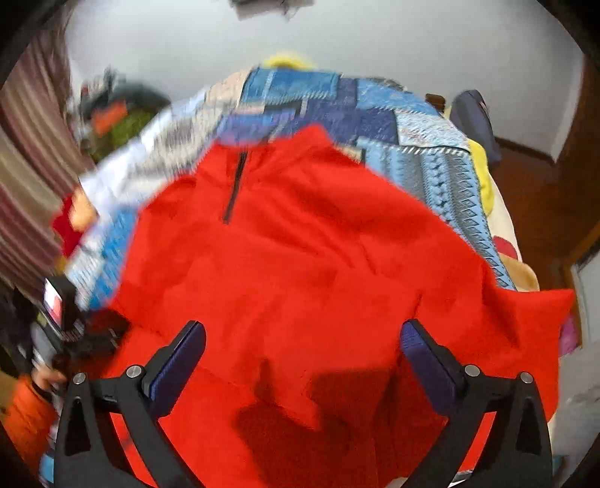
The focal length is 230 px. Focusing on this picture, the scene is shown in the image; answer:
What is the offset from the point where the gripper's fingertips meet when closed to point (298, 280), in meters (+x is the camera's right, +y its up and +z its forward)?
(-0.005, 0.012, 0.088)

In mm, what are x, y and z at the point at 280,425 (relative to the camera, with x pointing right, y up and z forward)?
(-17, -135, 145)

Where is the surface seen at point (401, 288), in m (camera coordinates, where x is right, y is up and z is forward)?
(0.085, -0.030, 0.182)

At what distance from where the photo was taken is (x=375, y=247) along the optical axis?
0.207 m

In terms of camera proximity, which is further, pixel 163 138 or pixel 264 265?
pixel 163 138

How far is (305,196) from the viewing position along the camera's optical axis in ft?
0.777

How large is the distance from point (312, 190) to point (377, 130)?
0.703 ft

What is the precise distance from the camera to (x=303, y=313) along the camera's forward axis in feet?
0.652

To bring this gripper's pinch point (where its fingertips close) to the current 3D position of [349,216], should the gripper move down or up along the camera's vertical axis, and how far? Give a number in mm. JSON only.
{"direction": "up", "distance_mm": 72}

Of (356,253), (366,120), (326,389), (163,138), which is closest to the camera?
(326,389)

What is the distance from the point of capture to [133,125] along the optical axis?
107.9 cm

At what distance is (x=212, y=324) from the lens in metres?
0.214

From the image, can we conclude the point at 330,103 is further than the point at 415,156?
Yes

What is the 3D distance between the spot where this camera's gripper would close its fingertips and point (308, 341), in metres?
0.065

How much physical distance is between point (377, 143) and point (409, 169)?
0.231ft

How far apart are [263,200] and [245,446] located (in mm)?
247

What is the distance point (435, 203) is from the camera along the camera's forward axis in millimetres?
249

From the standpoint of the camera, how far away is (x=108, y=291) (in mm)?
321

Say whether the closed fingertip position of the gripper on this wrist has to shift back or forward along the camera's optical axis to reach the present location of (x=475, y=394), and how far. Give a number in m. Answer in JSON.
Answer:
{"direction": "back", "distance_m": 0.082}

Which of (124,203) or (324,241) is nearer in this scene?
(324,241)

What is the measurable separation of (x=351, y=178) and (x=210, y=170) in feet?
0.711

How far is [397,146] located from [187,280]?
35.6 centimetres

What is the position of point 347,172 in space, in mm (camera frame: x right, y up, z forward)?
(47, 85, 227)

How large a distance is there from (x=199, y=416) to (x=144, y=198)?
44.5 cm

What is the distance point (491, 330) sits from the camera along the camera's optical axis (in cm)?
12.9

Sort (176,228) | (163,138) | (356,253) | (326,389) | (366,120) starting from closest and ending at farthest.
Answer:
(326,389), (356,253), (176,228), (366,120), (163,138)

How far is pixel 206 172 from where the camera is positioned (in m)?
0.317
